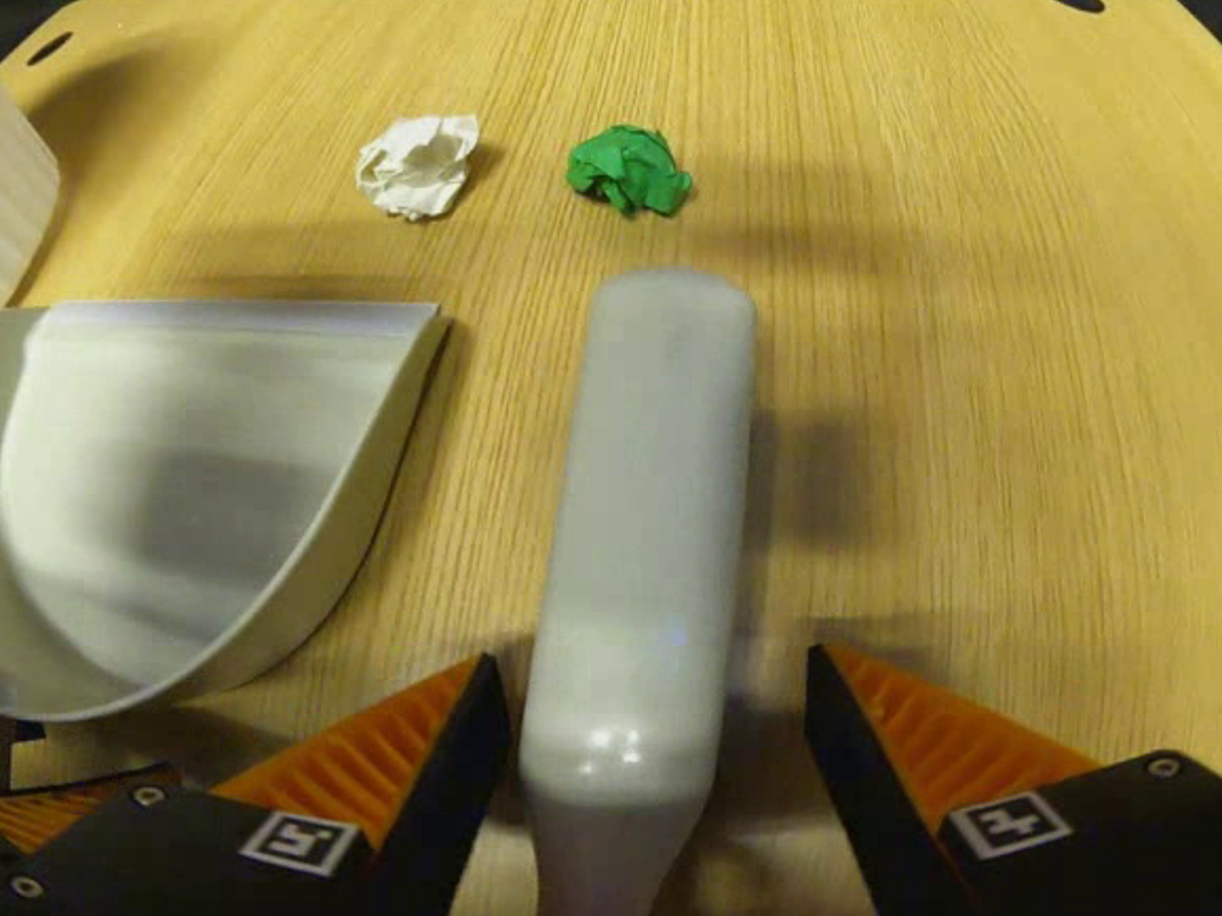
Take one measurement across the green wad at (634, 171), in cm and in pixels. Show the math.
Actual size ≈ 4.1 cm
Opposite edges: (570, 150), (691, 190)
Size in pixels = √((691 - 570)² + (190 - 150)²) = 127 px
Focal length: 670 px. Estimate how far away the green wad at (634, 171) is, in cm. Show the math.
Distance = focal length · actual size / size in pixels = 670 · 4.1 / 127 = 21.6 cm
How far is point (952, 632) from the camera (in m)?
0.145
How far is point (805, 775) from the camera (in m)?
0.132
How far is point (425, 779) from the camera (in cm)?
9.3
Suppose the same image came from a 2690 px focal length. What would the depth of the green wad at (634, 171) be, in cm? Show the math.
Distance = focal length · actual size / size in pixels = 2690 · 4.1 / 127 = 86.8 cm
